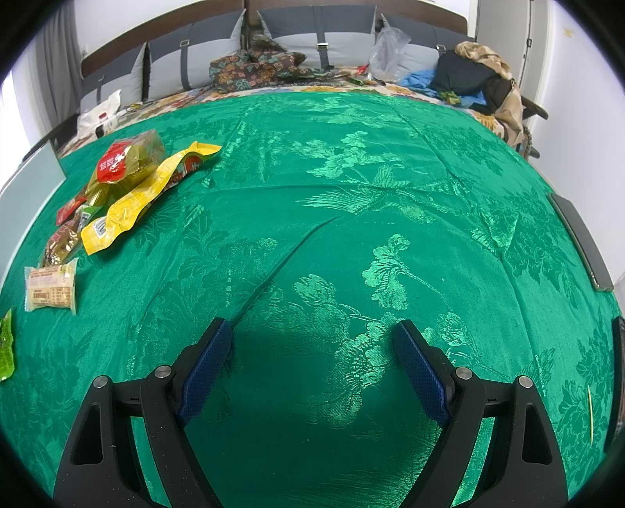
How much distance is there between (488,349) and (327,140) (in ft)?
0.791

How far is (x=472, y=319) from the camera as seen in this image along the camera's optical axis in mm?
114

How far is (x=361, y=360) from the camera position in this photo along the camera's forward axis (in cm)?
10.6

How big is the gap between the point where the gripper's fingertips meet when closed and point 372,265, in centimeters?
4.9

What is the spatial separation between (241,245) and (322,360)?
87 millimetres

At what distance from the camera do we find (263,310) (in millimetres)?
122

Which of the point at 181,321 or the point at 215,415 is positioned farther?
the point at 181,321

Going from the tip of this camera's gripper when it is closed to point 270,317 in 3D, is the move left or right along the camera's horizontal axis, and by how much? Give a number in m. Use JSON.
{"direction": "left", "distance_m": 0.021}

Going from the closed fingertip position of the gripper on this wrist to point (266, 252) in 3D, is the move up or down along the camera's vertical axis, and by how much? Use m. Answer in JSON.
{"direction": "up", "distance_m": 0.040}

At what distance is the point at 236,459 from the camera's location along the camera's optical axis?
7.6 cm

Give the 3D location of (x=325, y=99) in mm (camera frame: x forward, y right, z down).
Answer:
(356, 27, -280)

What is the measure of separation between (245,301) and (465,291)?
0.131 meters

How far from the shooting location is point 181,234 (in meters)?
0.157

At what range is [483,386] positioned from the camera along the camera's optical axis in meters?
0.057

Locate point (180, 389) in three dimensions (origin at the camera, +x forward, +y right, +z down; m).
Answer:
(0.061, -0.042, 0.042)

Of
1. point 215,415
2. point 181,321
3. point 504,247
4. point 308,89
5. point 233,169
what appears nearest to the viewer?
point 215,415

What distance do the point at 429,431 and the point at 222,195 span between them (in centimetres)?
20.9

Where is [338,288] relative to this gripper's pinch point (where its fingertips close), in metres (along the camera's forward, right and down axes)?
(0.001, 0.014, -0.020)

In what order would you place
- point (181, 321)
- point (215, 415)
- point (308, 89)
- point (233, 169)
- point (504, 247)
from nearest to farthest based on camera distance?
point (215, 415), point (181, 321), point (504, 247), point (233, 169), point (308, 89)

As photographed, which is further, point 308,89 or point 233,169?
point 308,89

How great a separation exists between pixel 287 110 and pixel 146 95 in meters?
1.195

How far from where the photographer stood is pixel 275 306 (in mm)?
124

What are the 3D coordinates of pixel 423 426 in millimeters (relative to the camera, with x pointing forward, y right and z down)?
(83, 53, 79)

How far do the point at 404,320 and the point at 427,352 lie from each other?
26 millimetres

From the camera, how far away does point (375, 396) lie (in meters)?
0.095

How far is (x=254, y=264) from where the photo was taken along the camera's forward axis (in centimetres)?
14.0
